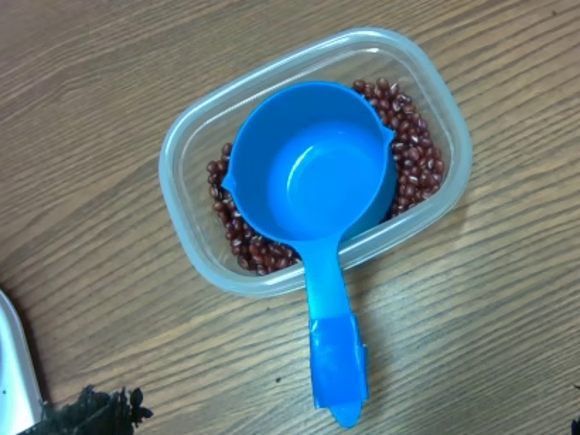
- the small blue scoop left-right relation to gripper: Left.
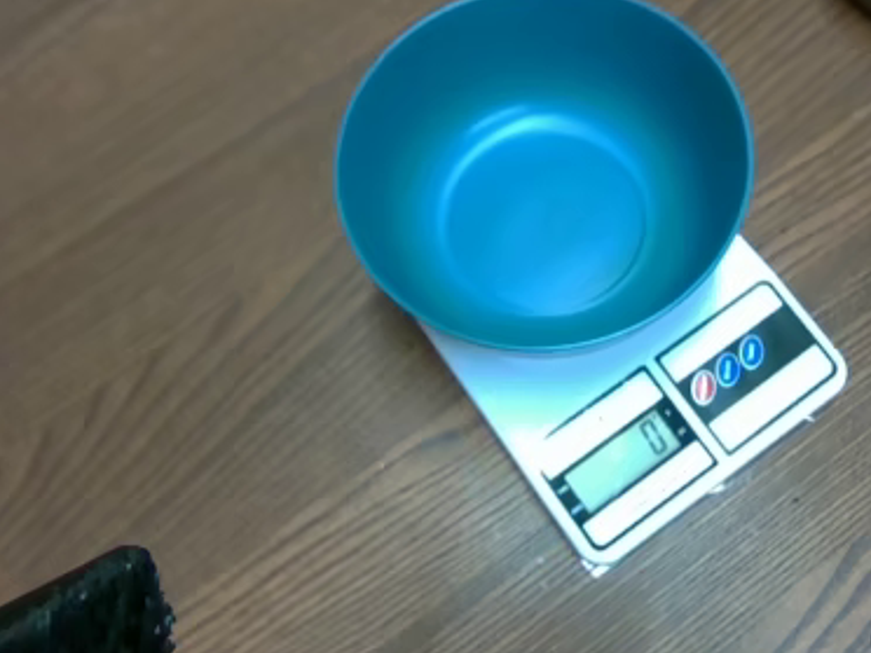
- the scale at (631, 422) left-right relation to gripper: Right.
